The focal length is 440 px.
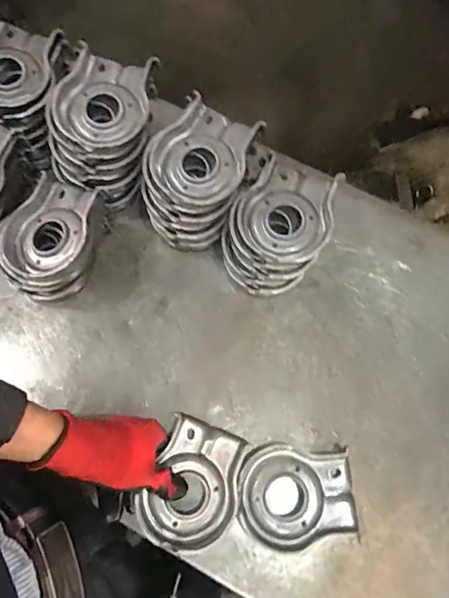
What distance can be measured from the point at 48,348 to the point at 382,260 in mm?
426

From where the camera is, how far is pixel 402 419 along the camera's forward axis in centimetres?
50.6

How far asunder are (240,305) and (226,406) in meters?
0.123

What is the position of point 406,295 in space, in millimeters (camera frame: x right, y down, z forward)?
(229, -4, 551)

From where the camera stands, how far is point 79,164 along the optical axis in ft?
1.674

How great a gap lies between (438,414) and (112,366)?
38.3 centimetres

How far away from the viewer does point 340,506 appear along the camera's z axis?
46.3 cm

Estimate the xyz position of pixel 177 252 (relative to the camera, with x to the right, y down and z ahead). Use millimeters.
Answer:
(-60, -60, 563)

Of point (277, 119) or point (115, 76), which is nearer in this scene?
point (115, 76)

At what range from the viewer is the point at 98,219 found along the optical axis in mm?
501

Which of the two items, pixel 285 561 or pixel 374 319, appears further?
pixel 374 319

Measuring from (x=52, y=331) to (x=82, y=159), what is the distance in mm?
203

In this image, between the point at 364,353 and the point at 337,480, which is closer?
the point at 337,480

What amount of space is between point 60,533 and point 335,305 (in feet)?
1.244

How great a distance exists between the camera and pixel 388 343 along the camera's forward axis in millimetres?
530

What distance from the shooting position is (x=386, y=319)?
54.0cm

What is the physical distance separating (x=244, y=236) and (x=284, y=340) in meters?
0.137

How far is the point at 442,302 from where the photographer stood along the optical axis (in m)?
0.550

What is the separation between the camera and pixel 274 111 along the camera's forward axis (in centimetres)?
173.8

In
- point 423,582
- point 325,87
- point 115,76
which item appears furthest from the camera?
point 325,87

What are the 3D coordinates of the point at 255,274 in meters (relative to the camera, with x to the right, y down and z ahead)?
(0.035, -0.029, 0.500)

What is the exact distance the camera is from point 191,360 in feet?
1.709

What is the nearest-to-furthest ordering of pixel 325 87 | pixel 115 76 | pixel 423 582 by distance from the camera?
pixel 423 582 < pixel 115 76 < pixel 325 87
